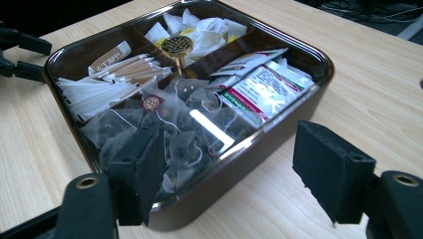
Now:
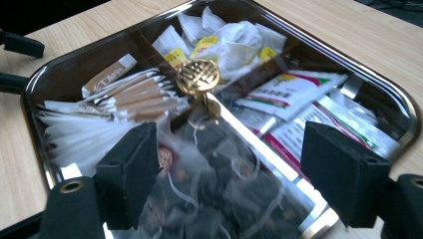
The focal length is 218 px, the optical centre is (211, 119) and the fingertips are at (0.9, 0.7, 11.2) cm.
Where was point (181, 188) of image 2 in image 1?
[165, 119]
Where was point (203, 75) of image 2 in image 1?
[180, 45]
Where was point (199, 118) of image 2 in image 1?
[179, 78]
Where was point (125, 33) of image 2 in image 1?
[121, 27]
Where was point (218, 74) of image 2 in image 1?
[191, 44]
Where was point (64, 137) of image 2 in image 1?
[76, 96]
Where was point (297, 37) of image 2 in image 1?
[254, 25]
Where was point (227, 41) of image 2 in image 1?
[201, 29]
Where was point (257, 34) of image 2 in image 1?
[224, 25]
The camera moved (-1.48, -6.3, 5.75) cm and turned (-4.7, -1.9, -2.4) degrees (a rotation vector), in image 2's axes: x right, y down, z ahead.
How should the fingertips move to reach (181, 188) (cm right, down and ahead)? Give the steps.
In image 1: (165, 119)
Lens distortion: small
Corrected for the turn = (165, 119) rotated by (4.7, 1.9, 2.4) degrees = (173, 99)
Shift in y = 99 − 188 = -89 px
Pixels from centre = 99 − 119 = -20 px
Depth = (focal length × move down − pixels from centre × move ahead) ÷ shift = (218 × (-6.3) − (-20) × 5.75) ÷ (-89) = (-1373.4 − (-115)) ÷ (-89) = -1258.4 ÷ (-89) = 14.1 cm
Right of the camera = (x − centre x) × depth ÷ focal length = (181 − 211) × 14.1 ÷ 218 = -1.9 cm
Down from the camera = (y − centre y) × depth ÷ focal length = (188 − 119) × 14.1 ÷ 218 = 4.5 cm
From the fingertips = (right, down, depth) − fingertips = (-1.9, 4.5, 14.1) − (0.9, 0.7, 11.2) = (-2.8, 3.8, 2.9) cm
Would the fingertips close on that exact spot? no
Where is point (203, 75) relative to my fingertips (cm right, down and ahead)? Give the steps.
In image 1: (180, 45)
Lens distortion: small
Corrected for the turn = (180, 45) rotated by (4.7, 1.9, 2.4) degrees = (190, 24)
Shift in y = 24 − 75 = -51 px
Pixels from centre = 24 − 119 = -95 px
Depth = (focal length × move down − pixels from centre × move ahead) ÷ shift = (218 × (-6.3) − (-95) × 5.75) ÷ (-51) = (-1373.4 − (-546.25)) ÷ (-51) = -827.15 ÷ (-51) = 16.2 cm
Right of the camera = (x − centre x) × depth ÷ focal length = (203 − 211) × 16.2 ÷ 218 = -0.6 cm
Down from the camera = (y − centre y) × depth ÷ focal length = (75 − 119) × 16.2 ÷ 218 = -3.3 cm
From the fingertips = (right, down, depth) − fingertips = (-0.6, -3.3, 16.2) − (0.9, 0.7, 11.2) = (-1.5, -4.0, 5.0) cm
Would the fingertips close on that exact spot? no
